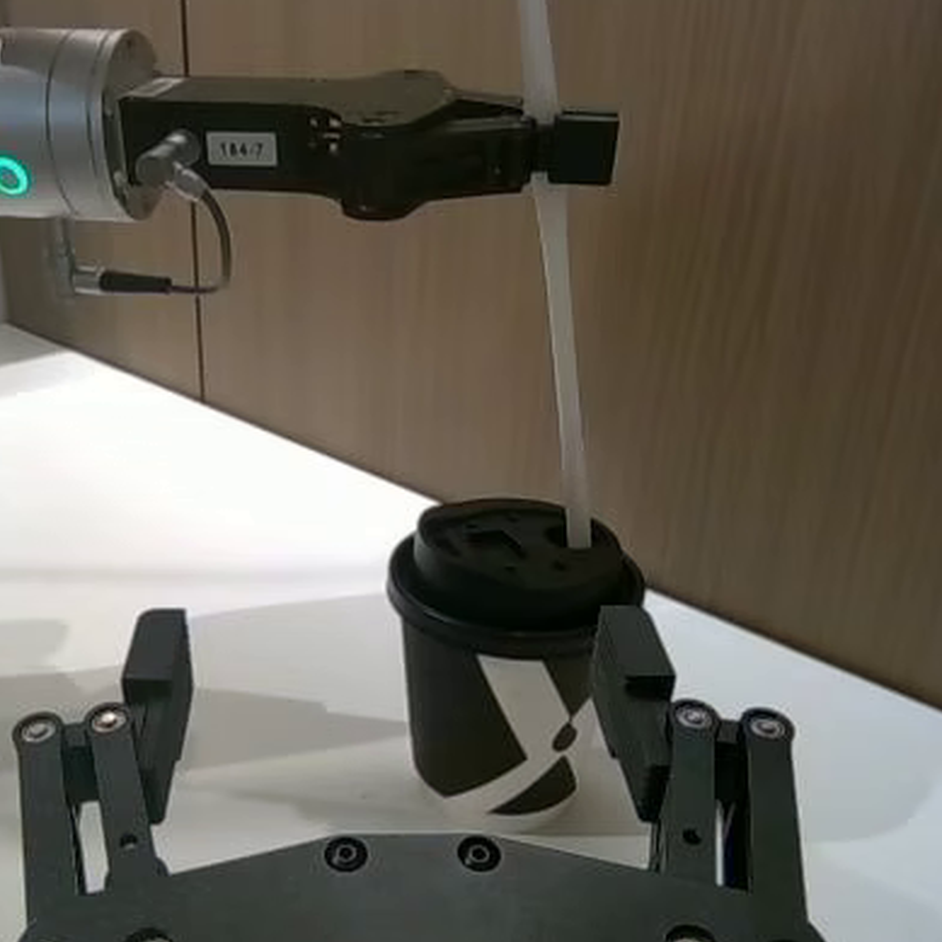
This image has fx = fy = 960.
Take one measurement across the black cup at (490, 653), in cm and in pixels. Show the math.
Real span ≈ 11.7 cm
Endpoints: (441, 796), (544, 501)
Apparent span = √((544 − 441)² + (796 − 501)²) = 312 px
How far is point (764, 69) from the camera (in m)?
0.404
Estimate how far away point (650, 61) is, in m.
0.439
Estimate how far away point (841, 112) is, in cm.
38.7
